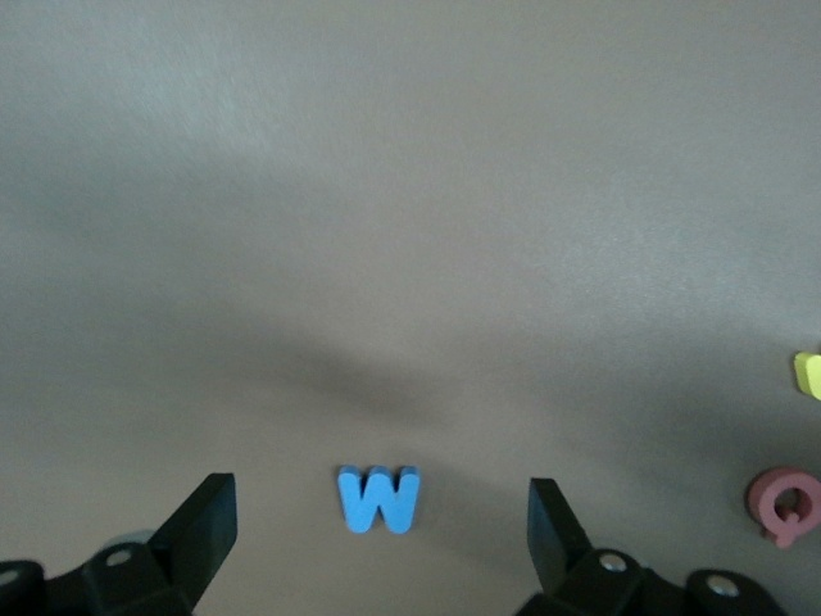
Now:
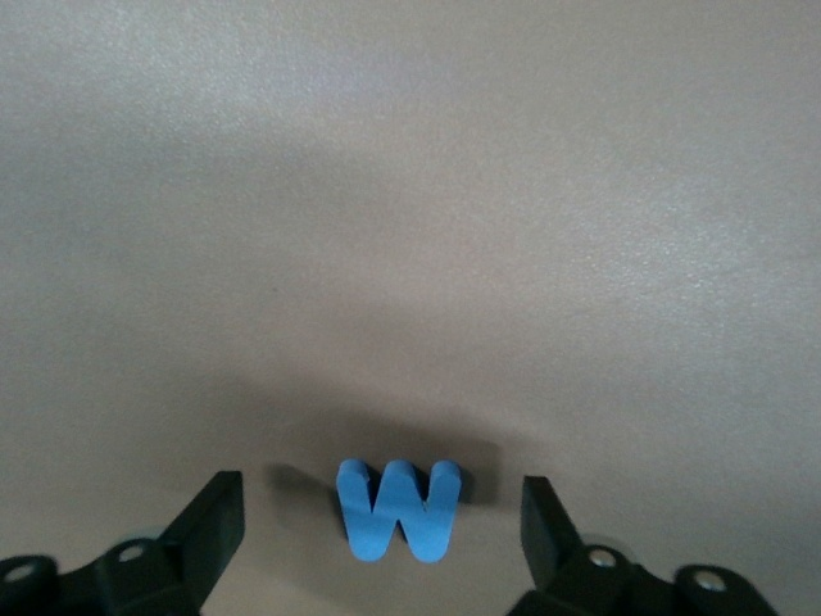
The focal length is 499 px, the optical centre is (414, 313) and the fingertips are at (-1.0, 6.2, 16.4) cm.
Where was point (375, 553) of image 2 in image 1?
[361, 528]
